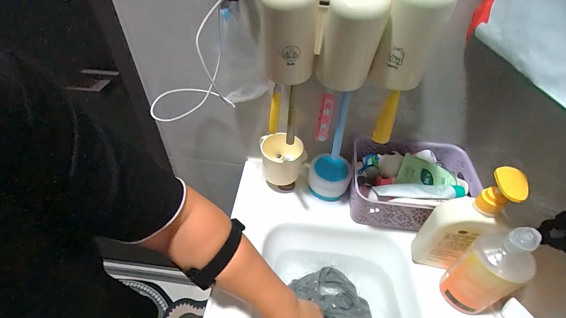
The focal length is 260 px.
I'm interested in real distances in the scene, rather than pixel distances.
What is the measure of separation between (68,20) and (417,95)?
69.5cm

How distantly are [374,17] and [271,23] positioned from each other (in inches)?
7.01

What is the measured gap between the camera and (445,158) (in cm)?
55.9

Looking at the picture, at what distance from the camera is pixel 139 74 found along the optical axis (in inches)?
20.31

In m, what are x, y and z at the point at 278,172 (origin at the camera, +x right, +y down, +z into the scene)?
(-0.009, 0.030, 0.571)

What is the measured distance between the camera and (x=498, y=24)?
335 mm

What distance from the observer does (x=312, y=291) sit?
1.669 feet

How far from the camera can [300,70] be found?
466 mm

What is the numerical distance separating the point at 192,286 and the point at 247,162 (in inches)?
34.82

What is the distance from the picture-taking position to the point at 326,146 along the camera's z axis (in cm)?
58.2

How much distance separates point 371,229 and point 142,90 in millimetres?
554

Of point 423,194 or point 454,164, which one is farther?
point 454,164

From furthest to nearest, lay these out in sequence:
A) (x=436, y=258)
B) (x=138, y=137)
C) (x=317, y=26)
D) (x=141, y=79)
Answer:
(x=138, y=137) > (x=141, y=79) > (x=436, y=258) > (x=317, y=26)

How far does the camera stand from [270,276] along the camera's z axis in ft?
1.20

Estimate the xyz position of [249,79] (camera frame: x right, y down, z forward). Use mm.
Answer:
(-62, -144, 477)

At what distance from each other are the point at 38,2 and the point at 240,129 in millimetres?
411

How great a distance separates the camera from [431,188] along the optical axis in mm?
498

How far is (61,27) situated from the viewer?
476 mm

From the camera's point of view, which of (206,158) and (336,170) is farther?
(206,158)

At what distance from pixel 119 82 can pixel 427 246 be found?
0.66 metres

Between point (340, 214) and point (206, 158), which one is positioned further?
point (206, 158)

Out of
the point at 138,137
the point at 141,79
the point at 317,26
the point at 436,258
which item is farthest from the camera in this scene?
the point at 138,137

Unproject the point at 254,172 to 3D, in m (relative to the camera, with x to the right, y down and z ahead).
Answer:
(-0.069, 0.034, 0.636)
